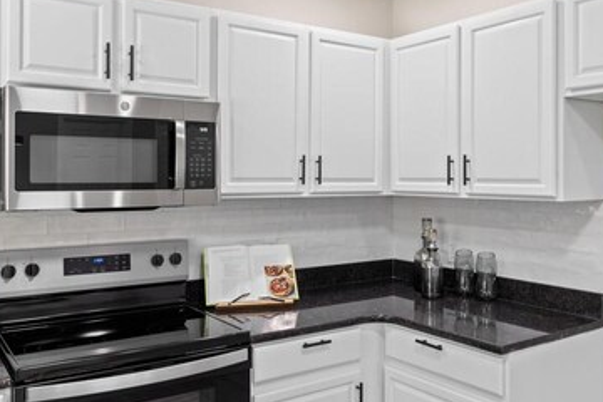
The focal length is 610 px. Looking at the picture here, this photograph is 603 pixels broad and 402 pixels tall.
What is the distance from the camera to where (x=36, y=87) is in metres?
2.12

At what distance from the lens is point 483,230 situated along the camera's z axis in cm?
298

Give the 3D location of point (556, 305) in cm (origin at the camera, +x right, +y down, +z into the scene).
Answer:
(111, 45, 265)

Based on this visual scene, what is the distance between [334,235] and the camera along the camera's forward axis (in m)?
3.25

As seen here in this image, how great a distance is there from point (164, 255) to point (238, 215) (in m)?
0.43

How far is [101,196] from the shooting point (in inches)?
86.2

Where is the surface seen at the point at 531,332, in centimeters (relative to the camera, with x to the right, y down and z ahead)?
(86, 49, 228)

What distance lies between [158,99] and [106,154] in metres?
0.29

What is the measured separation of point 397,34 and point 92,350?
239cm

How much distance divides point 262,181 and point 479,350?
1.12 m

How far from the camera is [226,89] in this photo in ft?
8.33

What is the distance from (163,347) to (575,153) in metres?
1.69

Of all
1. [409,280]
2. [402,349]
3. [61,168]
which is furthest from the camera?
[409,280]

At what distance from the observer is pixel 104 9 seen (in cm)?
223

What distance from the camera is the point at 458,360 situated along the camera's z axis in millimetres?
2294

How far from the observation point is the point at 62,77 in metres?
2.16

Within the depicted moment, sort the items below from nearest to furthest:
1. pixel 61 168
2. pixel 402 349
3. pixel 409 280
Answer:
1. pixel 61 168
2. pixel 402 349
3. pixel 409 280

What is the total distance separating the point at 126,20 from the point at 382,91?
4.26 feet

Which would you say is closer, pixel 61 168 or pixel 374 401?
pixel 61 168

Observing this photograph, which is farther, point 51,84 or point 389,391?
point 389,391

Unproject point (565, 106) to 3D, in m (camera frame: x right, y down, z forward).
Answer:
(1.00, -0.36, 2.29)

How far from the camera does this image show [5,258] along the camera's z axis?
231cm

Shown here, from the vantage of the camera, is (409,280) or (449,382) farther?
(409,280)
